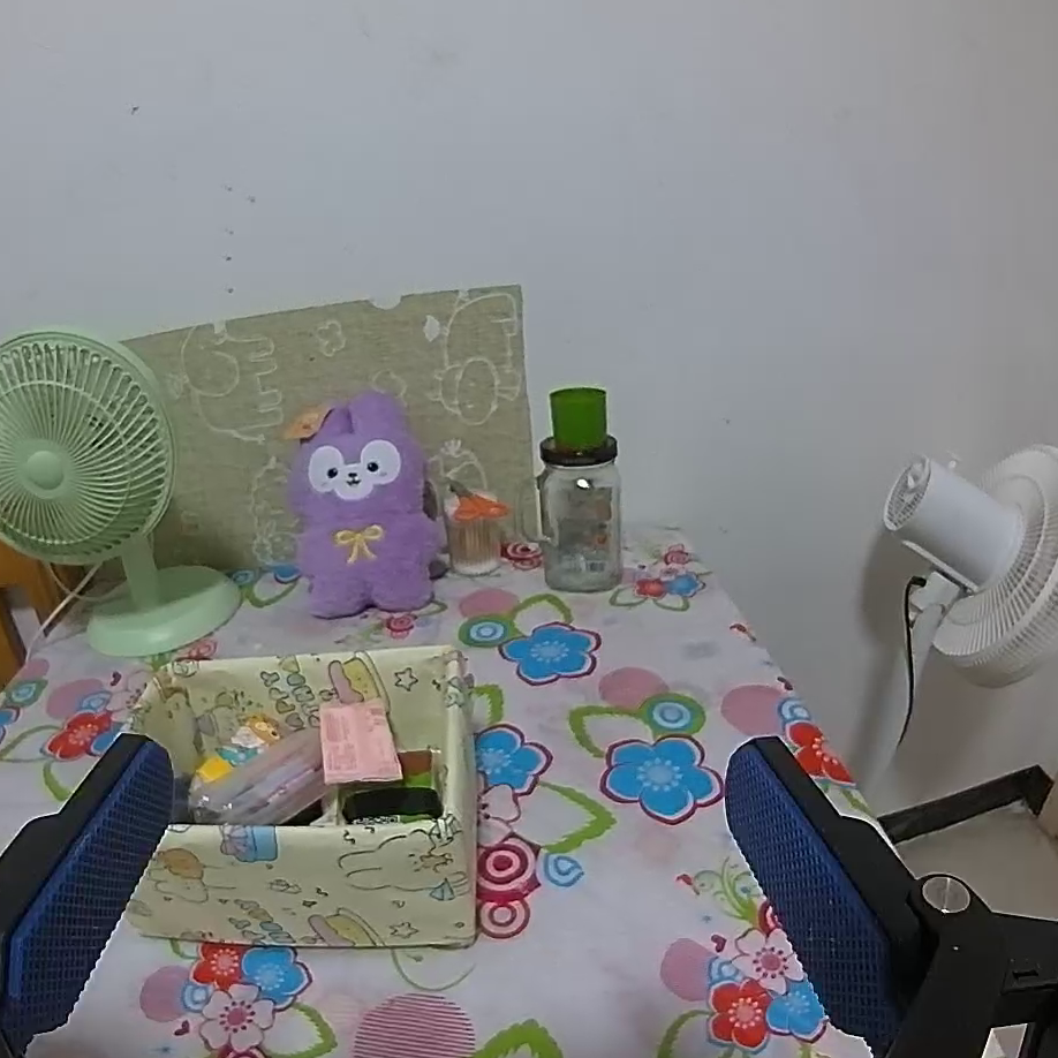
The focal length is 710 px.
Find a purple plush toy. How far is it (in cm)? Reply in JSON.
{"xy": [360, 470], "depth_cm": 67.5}
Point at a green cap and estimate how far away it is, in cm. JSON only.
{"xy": [577, 414], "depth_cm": 61.3}
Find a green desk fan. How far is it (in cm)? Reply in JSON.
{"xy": [59, 435], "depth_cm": 51.3}
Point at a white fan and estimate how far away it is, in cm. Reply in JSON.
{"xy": [1019, 543], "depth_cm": 58.5}
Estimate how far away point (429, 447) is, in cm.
76.2
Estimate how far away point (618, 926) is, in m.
0.327
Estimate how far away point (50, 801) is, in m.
0.448
